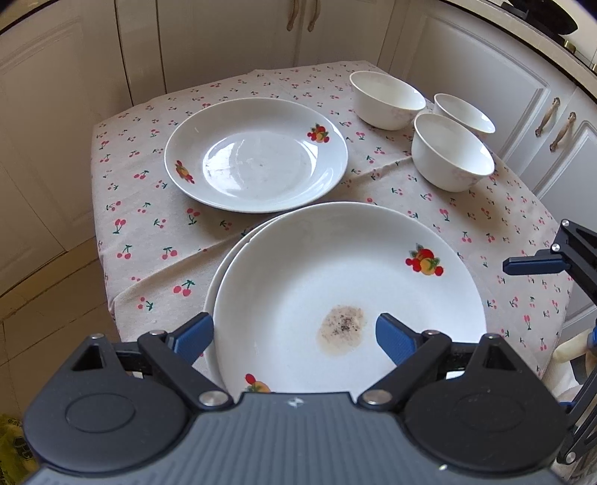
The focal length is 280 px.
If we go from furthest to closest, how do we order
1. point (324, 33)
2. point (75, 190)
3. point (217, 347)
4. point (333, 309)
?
point (324, 33) → point (75, 190) → point (333, 309) → point (217, 347)

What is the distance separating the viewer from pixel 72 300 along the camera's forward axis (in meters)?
0.696

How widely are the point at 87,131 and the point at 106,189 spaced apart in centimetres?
42.1

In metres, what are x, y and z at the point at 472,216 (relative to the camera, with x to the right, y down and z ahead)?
(0.211, -0.040, 0.283)

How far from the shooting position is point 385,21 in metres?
0.680

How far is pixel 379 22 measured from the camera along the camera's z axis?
675mm

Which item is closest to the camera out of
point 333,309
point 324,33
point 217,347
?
point 217,347

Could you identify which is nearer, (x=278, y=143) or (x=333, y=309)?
(x=333, y=309)

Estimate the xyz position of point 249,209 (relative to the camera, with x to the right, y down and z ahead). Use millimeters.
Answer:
(-37, -32, 214)

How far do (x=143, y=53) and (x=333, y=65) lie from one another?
413 mm

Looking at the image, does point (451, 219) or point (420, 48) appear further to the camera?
point (420, 48)

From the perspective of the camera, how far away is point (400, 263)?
19.1 centimetres

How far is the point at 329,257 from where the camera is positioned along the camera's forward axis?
0.613 feet

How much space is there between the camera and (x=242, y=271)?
0.492ft

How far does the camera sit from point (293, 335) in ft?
0.520

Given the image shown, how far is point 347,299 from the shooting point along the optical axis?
0.181m

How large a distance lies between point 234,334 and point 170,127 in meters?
0.293

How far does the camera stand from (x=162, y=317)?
7.48 inches

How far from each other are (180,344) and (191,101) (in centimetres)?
37.0

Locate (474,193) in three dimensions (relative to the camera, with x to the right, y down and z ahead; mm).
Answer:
(235, -76, 307)

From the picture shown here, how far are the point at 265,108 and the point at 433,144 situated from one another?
0.713ft

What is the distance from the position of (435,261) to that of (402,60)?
93.2cm
